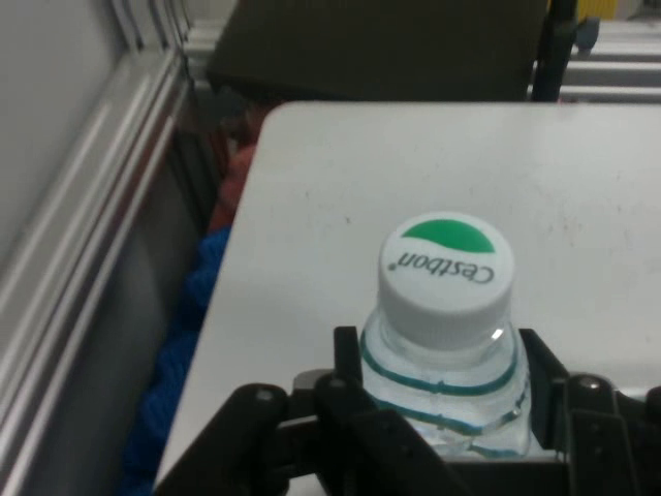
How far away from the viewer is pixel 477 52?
0.613 m

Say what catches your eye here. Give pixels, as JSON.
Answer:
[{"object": "water bottle", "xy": [444, 271]}]

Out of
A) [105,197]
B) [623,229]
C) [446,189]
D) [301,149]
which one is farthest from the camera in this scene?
[105,197]

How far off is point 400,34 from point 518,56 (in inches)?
4.75

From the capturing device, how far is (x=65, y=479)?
62.3 cm

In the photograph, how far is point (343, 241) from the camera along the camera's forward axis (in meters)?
0.458

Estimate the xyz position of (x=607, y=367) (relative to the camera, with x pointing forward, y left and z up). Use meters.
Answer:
(0.377, -0.165, -0.072)

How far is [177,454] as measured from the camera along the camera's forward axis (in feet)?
1.211

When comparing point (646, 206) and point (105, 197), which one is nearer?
point (646, 206)

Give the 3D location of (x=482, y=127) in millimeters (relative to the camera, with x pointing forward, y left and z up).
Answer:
(522, -126, 100)

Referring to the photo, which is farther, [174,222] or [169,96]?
[174,222]

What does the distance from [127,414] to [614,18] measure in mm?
725

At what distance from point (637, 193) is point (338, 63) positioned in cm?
30.7

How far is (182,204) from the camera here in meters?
0.889

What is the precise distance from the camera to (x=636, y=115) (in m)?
0.514

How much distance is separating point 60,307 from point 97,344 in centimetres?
17.1

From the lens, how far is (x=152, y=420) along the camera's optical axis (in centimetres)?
59.8

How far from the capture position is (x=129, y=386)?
0.755m
